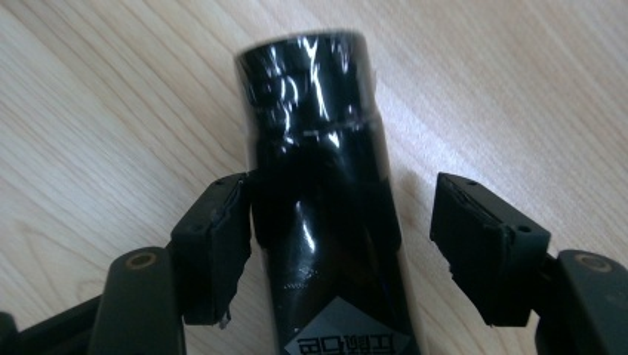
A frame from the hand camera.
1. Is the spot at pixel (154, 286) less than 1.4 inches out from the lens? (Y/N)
N.
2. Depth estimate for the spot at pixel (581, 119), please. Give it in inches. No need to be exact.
From the lens, the spot at pixel (581, 119) is about 4 inches away.
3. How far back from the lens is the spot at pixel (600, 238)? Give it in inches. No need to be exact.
The range from the camera to the spot at pixel (600, 238) is 5 inches.
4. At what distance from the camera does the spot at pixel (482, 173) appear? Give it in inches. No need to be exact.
The depth of the spot at pixel (482, 173) is 5 inches.
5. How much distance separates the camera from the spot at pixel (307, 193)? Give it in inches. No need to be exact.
Judging by eye, the spot at pixel (307, 193) is 3 inches from the camera.
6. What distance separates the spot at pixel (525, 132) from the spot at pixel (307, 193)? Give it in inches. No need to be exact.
As the crow flies, the spot at pixel (525, 132) to the spot at pixel (307, 193) is 4 inches.
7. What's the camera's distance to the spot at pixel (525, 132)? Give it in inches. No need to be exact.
In camera coordinates, the spot at pixel (525, 132) has a depth of 5 inches.
